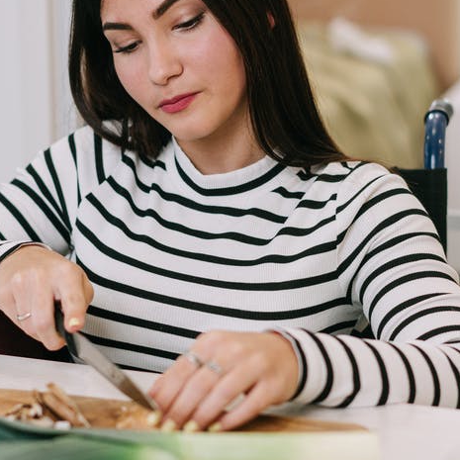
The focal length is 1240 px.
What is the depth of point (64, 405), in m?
1.07
